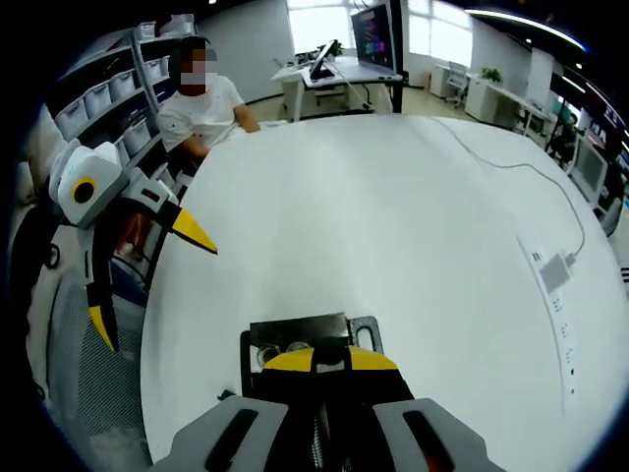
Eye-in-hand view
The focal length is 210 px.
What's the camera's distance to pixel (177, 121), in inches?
22.5 inches
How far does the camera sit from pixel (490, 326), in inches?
6.5 inches
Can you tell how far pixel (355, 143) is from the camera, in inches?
14.9 inches
